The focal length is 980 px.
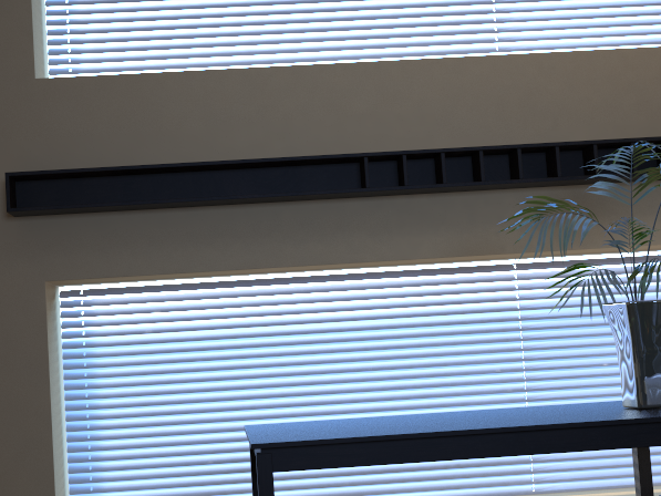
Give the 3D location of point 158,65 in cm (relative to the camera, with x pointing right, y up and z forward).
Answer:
(-103, 109, 585)

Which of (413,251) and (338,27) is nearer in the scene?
(413,251)

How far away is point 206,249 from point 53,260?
85cm

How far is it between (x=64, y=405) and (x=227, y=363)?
1.01 meters

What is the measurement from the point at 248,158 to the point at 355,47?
3.49 ft

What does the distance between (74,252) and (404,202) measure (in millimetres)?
1863

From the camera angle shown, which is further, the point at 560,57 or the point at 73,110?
the point at 560,57

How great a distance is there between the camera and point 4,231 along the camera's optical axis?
5.30m

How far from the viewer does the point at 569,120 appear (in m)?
5.74

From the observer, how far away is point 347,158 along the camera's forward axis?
5.40 meters

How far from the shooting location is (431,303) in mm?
5891

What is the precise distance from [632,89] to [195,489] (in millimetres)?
3412

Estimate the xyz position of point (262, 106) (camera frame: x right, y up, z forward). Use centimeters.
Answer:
(-38, 79, 554)

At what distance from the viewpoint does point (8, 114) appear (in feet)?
17.6

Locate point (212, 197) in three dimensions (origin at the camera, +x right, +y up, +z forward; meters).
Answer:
(-0.64, 0.27, 5.25)

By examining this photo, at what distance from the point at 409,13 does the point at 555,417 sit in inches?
116

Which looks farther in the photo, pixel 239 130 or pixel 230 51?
pixel 230 51

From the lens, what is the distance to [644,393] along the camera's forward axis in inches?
167

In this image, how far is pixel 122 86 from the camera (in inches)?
215

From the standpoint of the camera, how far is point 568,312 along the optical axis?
6.00 meters

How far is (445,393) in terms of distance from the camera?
585 cm
